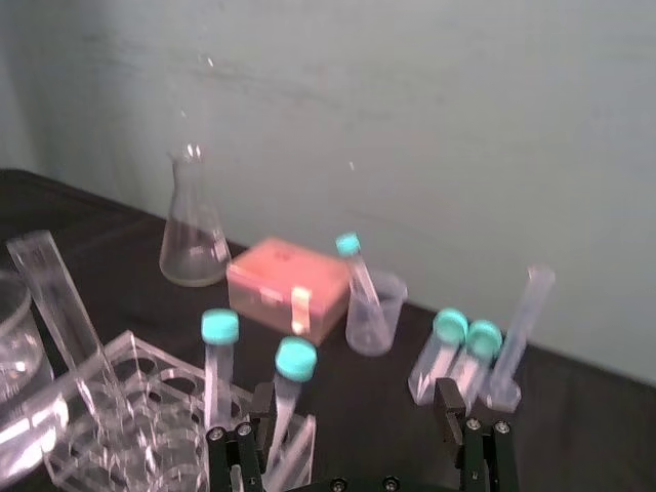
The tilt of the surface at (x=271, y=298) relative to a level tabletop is 89 degrees.
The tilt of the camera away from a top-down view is 60 degrees.
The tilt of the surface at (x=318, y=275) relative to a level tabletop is 3 degrees.
